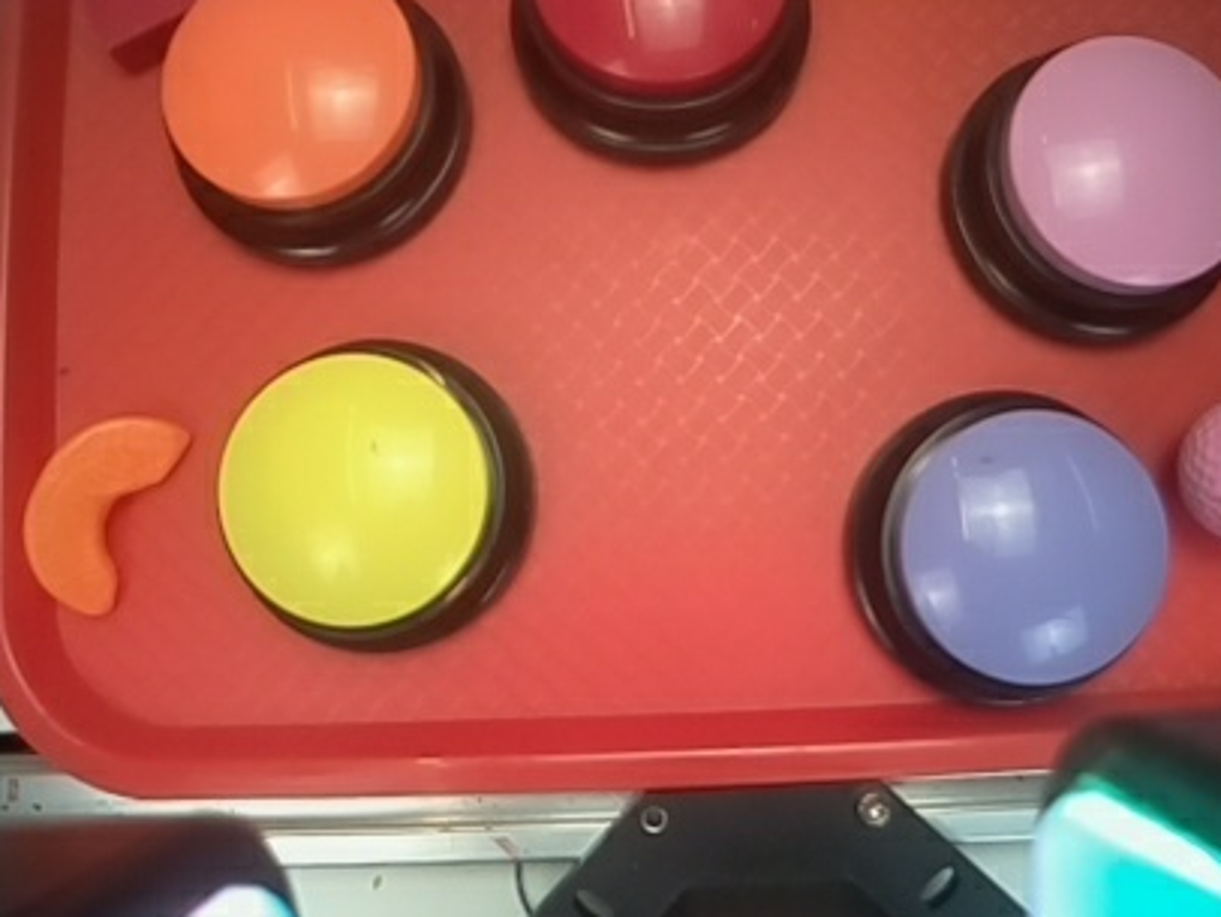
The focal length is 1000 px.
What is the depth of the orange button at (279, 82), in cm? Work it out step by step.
Actual span ≈ 6.9 cm
Edge pixels: (163, 82), (419, 82)
Span in the image = 419 − 163 = 256 px
Depth = focal length × actual span ÷ span in the image = 1000 × 6.9 ÷ 256 = 27.0 cm
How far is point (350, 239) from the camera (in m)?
0.27
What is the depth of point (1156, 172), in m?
0.26
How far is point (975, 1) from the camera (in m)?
0.29
